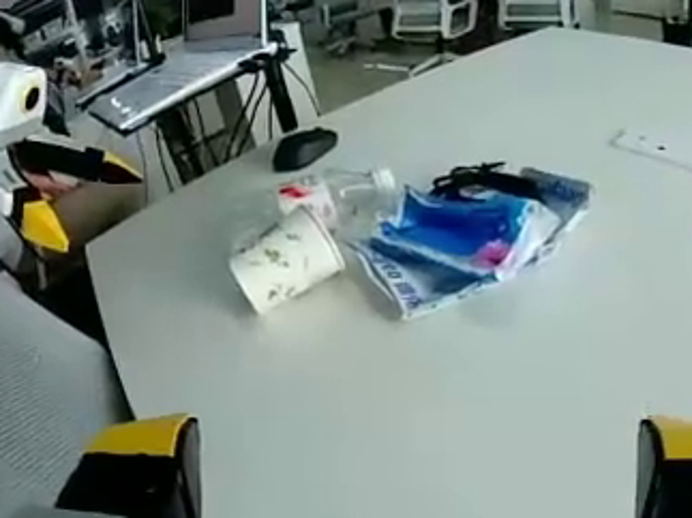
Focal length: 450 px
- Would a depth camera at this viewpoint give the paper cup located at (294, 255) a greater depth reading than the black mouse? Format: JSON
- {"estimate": "no"}
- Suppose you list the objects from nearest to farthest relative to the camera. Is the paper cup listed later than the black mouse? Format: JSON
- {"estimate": "no"}
